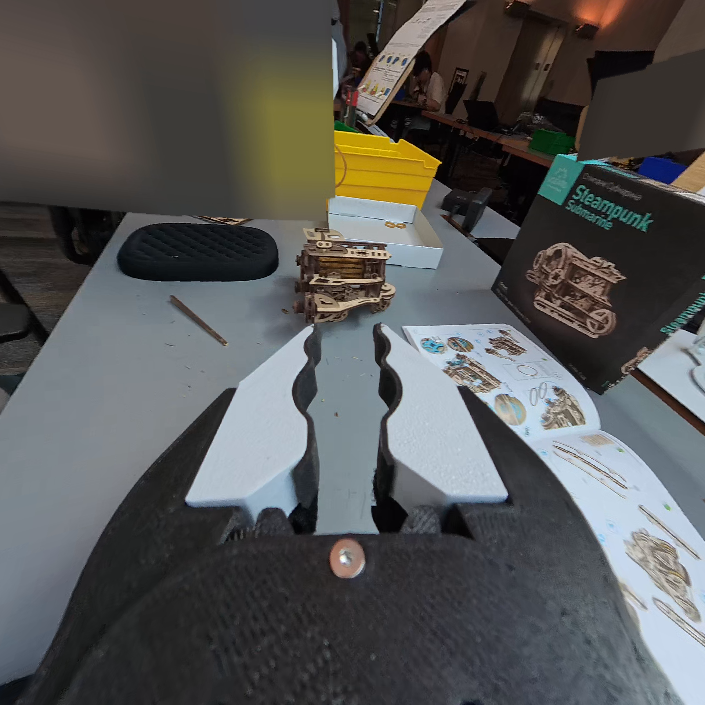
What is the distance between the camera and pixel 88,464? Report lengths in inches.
7.6 inches, roughly.
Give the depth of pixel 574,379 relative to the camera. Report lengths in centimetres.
Maybe 28.8 centimetres.
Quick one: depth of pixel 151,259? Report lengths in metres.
0.340 metres.
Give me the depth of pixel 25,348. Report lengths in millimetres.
I'd say 1117 millimetres.
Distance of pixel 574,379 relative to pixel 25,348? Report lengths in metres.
Around 1.670 metres.
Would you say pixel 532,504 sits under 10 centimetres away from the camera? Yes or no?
Yes
